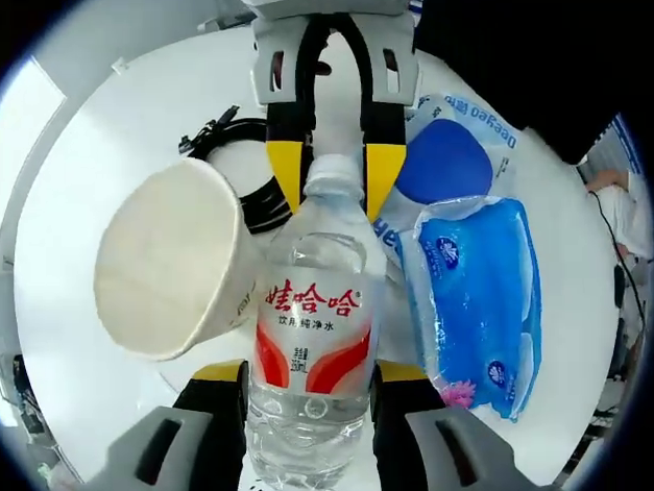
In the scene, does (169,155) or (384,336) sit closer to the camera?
(384,336)

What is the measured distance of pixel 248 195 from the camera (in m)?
0.176

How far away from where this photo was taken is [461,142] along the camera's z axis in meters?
0.170

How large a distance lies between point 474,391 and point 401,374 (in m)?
0.085

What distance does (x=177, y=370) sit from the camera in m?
0.154

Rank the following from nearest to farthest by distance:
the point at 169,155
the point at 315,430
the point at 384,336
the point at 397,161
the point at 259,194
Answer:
1. the point at 315,430
2. the point at 397,161
3. the point at 384,336
4. the point at 259,194
5. the point at 169,155

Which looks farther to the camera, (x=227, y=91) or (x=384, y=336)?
(x=227, y=91)

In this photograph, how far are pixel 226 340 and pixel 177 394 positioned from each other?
0.329 feet

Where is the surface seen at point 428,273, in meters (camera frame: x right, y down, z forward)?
(0.060, 0.016, 0.120)

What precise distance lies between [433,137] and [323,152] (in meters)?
0.106

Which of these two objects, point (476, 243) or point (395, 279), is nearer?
point (476, 243)

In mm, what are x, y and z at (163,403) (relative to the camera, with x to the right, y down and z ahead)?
(-182, 174, 144)

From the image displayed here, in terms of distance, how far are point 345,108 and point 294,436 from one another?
0.918ft

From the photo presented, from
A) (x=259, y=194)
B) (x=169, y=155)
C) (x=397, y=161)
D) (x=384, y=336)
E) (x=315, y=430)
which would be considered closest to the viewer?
(x=315, y=430)

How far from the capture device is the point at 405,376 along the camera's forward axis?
8.2cm

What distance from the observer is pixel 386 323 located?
0.152m

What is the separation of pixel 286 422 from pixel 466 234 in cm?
14.4

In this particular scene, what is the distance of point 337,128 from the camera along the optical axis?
0.665 ft

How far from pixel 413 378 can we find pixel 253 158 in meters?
0.220

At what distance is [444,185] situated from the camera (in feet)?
0.529

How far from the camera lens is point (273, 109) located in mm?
107

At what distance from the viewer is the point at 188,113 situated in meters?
0.244

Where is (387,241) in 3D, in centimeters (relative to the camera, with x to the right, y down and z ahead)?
(4.1, -0.3, 14.7)
